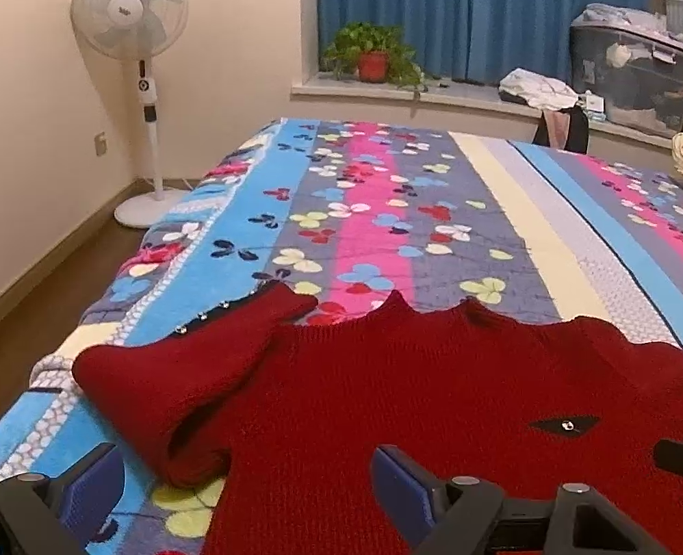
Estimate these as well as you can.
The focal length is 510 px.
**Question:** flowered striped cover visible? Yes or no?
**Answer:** Yes.

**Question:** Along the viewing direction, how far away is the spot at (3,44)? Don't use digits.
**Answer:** One hundred twenty-one centimetres.

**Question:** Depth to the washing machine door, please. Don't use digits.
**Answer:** Washing machine door not found.

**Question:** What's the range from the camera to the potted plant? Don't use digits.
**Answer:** Two hundred twelve centimetres.

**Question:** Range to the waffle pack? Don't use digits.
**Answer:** Waffle pack not visible.

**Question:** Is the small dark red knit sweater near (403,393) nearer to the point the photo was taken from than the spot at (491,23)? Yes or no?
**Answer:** Yes.

